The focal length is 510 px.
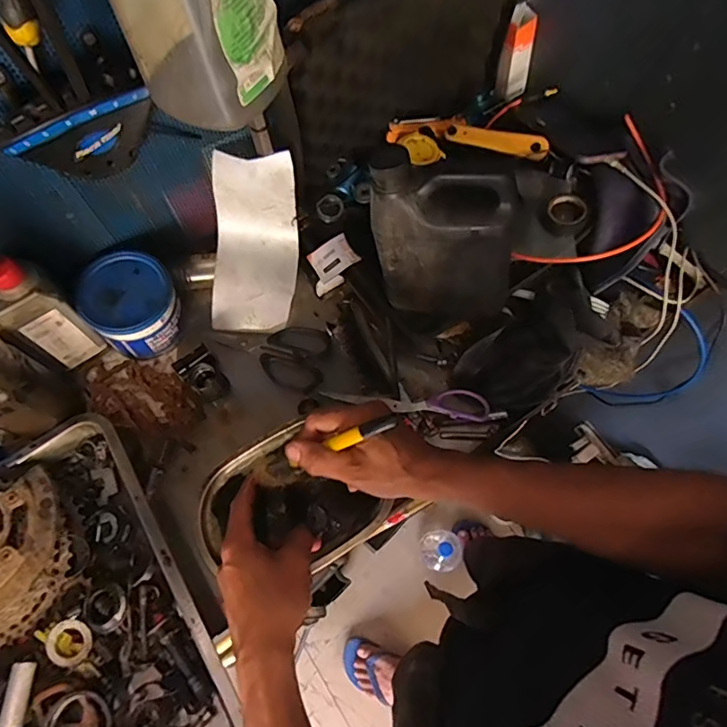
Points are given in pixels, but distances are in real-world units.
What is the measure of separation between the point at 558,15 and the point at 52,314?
2.294 ft

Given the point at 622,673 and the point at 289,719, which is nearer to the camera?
the point at 622,673

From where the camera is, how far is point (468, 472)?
0.437m

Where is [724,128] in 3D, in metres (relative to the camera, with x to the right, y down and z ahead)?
(0.401, -0.261, 0.571)

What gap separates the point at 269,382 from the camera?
0.650m

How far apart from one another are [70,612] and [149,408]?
0.229 metres

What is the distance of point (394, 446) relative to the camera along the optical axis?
0.443 meters

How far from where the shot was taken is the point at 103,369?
2.109 feet

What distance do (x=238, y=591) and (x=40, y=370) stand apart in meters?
0.333

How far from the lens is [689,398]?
789mm

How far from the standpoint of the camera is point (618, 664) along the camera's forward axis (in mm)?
299

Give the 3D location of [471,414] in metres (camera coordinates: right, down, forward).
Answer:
(0.125, 0.059, 0.595)

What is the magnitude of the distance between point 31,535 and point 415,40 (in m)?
0.667

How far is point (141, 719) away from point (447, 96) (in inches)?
31.71

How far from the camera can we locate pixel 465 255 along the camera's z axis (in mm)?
484

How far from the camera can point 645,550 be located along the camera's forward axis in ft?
1.259

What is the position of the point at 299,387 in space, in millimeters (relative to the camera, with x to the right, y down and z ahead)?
(-80, 30, 642)

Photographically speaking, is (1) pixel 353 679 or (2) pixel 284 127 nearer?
(2) pixel 284 127

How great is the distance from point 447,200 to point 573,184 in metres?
0.272

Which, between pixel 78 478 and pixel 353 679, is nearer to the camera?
pixel 78 478

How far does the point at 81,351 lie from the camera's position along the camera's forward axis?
2.046ft

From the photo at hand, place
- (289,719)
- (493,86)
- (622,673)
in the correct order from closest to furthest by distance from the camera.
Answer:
(622,673), (289,719), (493,86)

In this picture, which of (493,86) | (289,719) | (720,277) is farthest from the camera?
(493,86)
